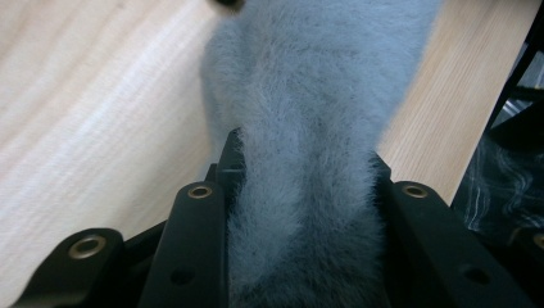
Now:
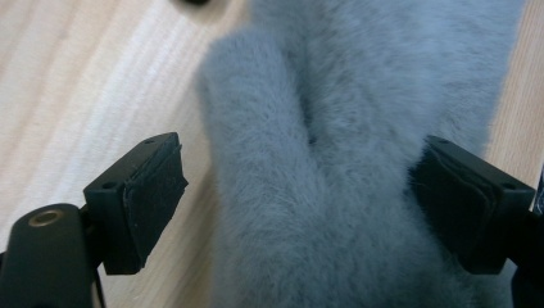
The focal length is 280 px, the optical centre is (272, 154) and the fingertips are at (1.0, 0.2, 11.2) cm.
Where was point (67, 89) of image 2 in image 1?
[115, 43]
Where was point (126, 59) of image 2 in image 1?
[164, 33]
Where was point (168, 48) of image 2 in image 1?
[197, 31]
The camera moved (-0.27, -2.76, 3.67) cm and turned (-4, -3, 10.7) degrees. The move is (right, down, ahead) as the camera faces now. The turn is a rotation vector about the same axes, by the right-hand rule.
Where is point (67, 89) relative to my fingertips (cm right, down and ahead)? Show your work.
In image 1: (115, 43)
Lens distortion: small
With the camera's turn undone = (115, 43) rotated by (4, 3, -10.7) degrees = (110, 54)
Disparity in x = 110 − 67 = 43 px
Pixels from centre = 110 − 272 = -162 px
Depth = (focal length × move right − pixels from centre × move ahead) ÷ disparity = (280 × (-0.27) − (-162) × 3.67) ÷ 43 = (-75.6 − (-594.54)) ÷ 43 = 518.94 ÷ 43 = 12.1 cm
Right of the camera ≈ -9.0 cm
Down from the camera ≈ -2.9 cm
From the fingertips = (right, down, depth) − fingertips = (-9.0, -2.9, 12.1) − (1.0, 0.2, 11.2) = (-10.0, -3.1, 0.9) cm
Between the fingers? no
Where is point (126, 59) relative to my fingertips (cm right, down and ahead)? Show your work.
In image 1: (164, 33)
Lens distortion: small
With the camera's turn undone = (164, 33) rotated by (4, 3, -10.7) degrees = (155, 33)
Disparity in x = 155 − 126 = 29 px
Pixels from centre = 155 − 272 = -117 px
Depth = (focal length × move right − pixels from centre × move ahead) ÷ disparity = (280 × (-0.27) − (-117) × 3.67) ÷ 29 = (-75.6 − (-429.39)) ÷ 29 = 353.79 ÷ 29 = 12.2 cm
Right of the camera = (x − centre x) × depth ÷ focal length = (126 − 272) × 12.2 ÷ 280 = -6.4 cm
Down from the camera = (y − centre y) × depth ÷ focal length = (59 − 154) × 12.2 ÷ 280 = -4.1 cm
From the fingertips = (right, down, depth) − fingertips = (-6.4, -4.1, 12.2) − (1.0, 0.2, 11.2) = (-7.4, -4.3, 1.0) cm
Between the fingers? no
